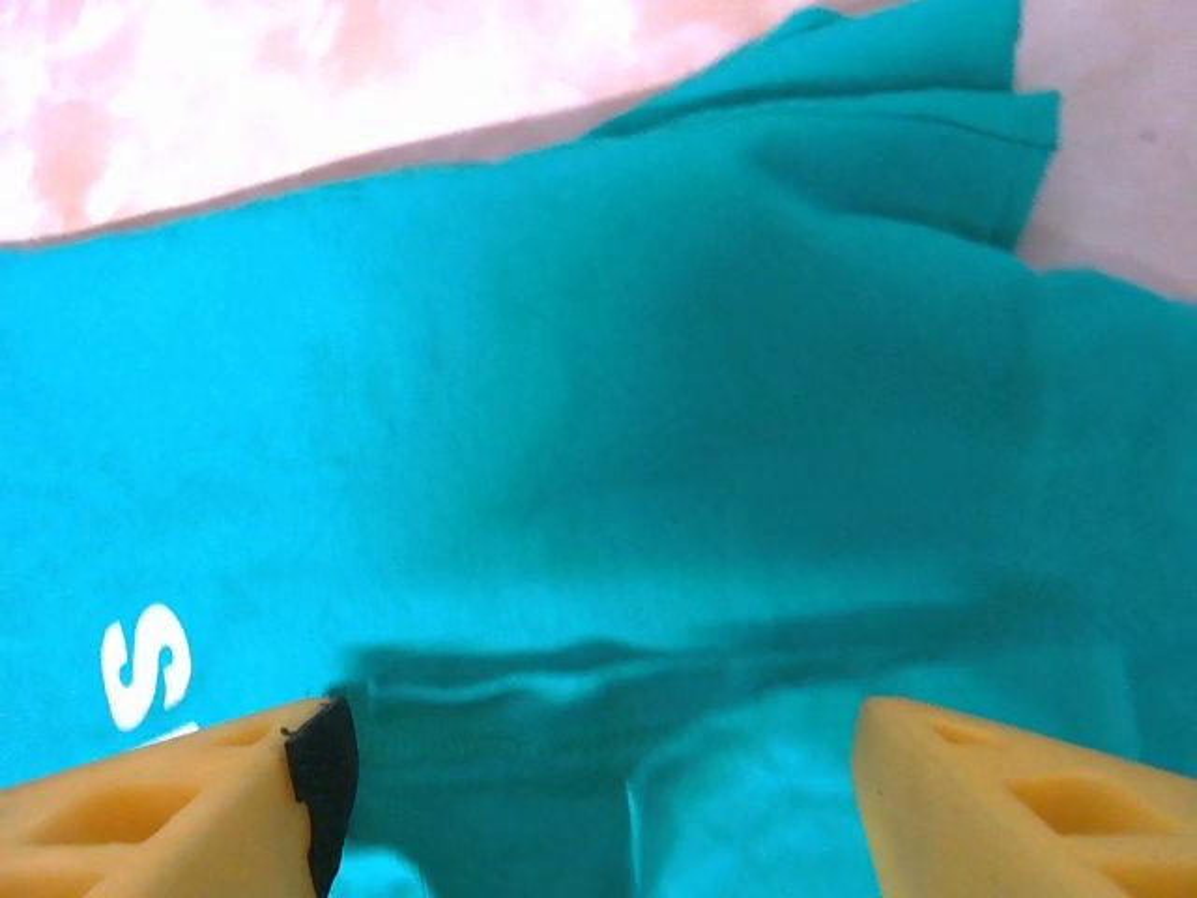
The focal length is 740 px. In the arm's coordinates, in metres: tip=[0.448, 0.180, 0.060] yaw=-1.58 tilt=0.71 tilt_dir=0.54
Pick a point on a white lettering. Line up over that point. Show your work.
White lettering: at (148, 663)
Going straight down, the gripper lands at: (701, 681)
Offset right in the image ≈ -0.143 m
Offset up in the image ≈ -0.003 m
Image right, in the arm's axes = (cos(yaw), sin(yaw)) = (cos(-1.58), sin(-1.58)) = (-0.009, -1.000)
Image up, in the arm's axes = (-sin(yaw), cos(yaw)) = (1.000, -0.009)
Move = offset right × image right + offset up × image up = -0.143 × (-0.009, -1.000) + (-0.003) × (1.000, -0.009) = (-0.002, 0.143) m
Target = tip + move = (0.448, 0.180) + (-0.002, 0.143) = (0.446, 0.323) m
Length of the move = √((-0.002)² + 0.143²) = 0.143 m
Already lined up (within 0.02 m)? 0.143 ≥ 0.02, so no
